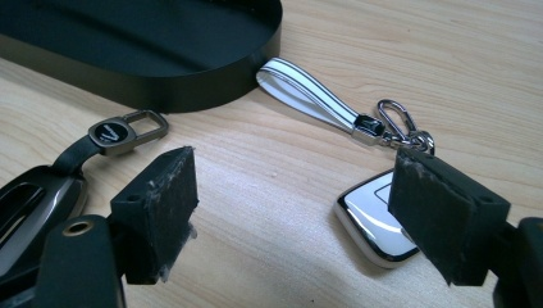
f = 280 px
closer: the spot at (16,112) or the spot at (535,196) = spot at (535,196)
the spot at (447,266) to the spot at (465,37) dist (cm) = 25.9
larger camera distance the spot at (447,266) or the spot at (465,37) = spot at (465,37)
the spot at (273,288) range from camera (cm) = 12.2
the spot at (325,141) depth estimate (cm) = 17.2
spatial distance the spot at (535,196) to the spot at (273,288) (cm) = 15.3
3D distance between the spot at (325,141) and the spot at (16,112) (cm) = 20.1
